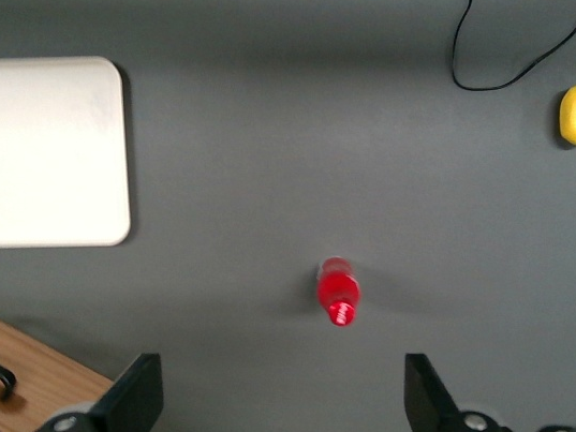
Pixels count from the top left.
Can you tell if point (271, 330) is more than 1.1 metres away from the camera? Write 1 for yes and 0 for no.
0
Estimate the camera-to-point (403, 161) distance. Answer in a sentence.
The range from the camera to point (403, 161) is 0.589 metres.
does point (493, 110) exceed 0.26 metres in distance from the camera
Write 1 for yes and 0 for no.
1
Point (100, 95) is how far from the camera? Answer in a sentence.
The depth of point (100, 95) is 0.607 metres.
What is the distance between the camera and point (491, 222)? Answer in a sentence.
Point (491, 222) lies at roughly 0.589 metres from the camera.
